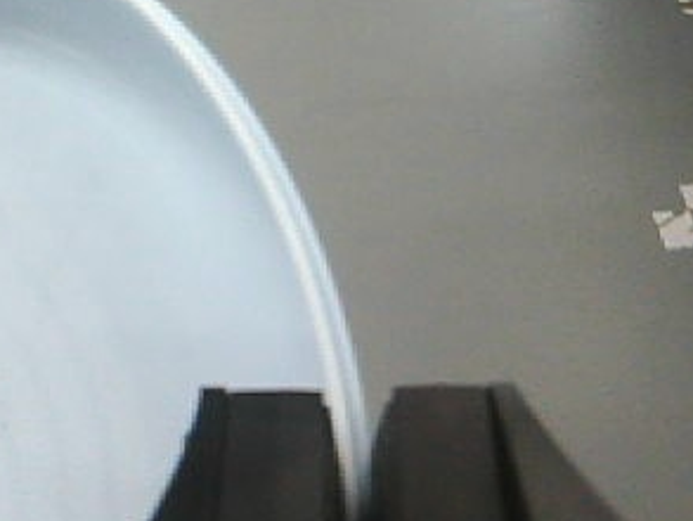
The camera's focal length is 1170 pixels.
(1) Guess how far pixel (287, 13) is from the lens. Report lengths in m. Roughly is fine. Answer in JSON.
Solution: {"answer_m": 1.95}
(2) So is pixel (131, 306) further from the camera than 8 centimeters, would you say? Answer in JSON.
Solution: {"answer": true}
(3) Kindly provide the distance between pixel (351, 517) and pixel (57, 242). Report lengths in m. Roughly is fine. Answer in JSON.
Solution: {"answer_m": 0.09}
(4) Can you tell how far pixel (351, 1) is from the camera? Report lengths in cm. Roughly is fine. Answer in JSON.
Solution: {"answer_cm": 197}
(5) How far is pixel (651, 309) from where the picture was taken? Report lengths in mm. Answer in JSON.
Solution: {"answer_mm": 1419}
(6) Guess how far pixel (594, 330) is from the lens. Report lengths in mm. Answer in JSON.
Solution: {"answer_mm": 1400}
